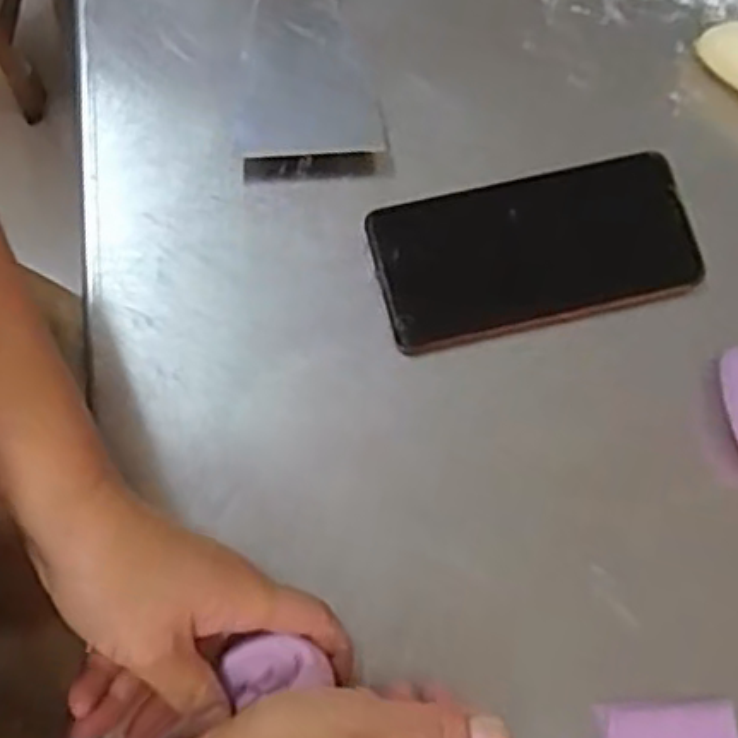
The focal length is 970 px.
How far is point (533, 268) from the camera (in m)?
0.476
